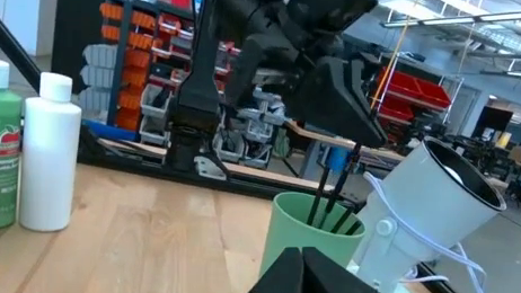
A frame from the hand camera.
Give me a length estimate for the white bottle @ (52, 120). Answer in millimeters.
Around 161mm, longest side.
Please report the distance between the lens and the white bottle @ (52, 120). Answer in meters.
The depth is 0.350m.
